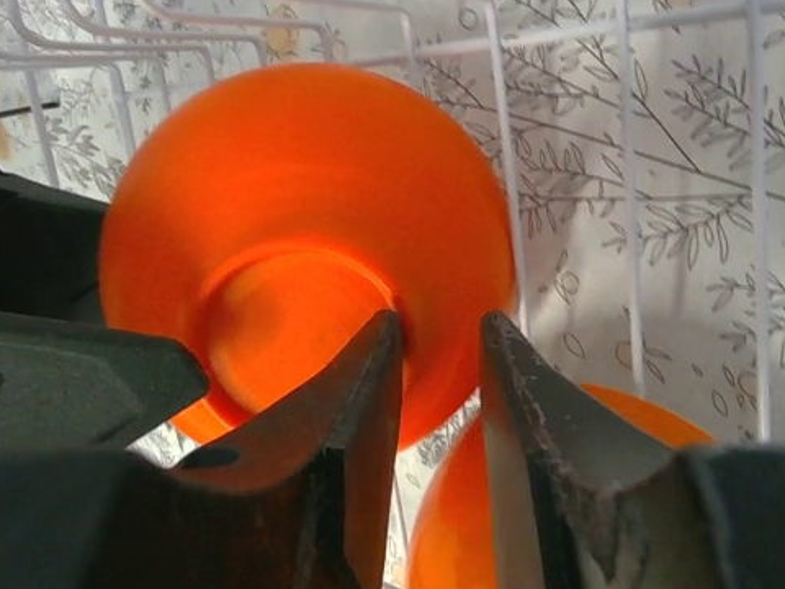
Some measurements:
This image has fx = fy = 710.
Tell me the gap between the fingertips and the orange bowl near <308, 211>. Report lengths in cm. 3.7
